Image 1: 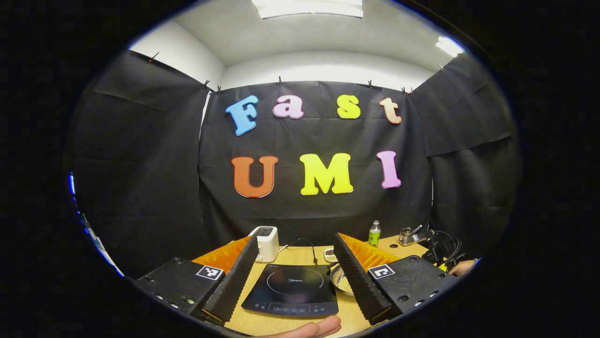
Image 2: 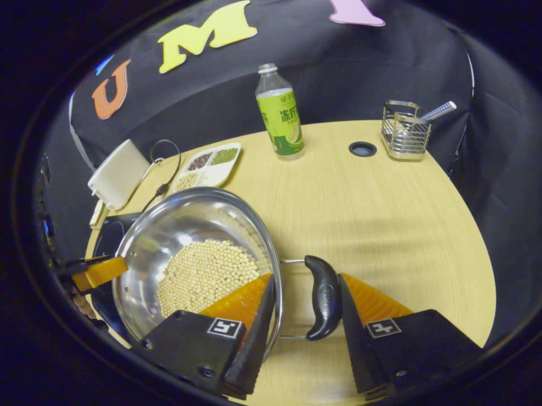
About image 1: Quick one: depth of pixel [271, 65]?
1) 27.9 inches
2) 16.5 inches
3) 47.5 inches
3

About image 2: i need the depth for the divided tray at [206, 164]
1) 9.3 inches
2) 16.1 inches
2

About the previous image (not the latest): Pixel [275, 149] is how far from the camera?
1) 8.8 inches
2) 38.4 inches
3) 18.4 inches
2

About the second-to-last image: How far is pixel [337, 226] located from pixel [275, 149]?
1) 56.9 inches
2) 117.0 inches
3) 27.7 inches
3

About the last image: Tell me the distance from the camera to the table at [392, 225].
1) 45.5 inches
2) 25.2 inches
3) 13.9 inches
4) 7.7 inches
4

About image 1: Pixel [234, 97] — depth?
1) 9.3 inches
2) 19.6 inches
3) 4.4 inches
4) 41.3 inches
4

